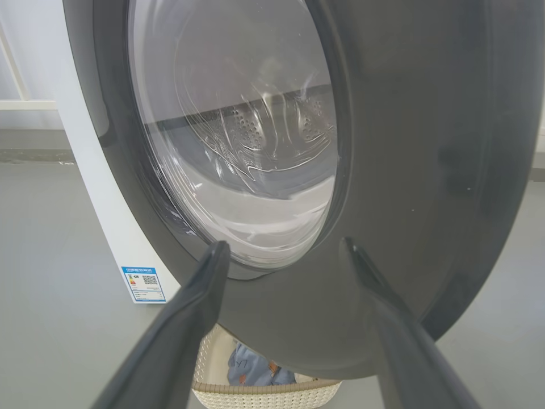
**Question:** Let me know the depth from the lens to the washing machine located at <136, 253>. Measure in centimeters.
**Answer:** 52.8 centimeters.

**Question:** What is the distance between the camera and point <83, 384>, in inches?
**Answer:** 19.5 inches.

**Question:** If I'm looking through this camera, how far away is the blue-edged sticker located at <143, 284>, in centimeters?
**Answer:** 57.7 centimeters.

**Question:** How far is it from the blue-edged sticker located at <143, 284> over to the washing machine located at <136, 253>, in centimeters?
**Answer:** 8.7 centimeters.

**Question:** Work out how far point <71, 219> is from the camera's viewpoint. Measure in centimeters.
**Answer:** 89.4 centimeters.

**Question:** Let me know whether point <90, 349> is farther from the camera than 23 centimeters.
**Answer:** Yes.

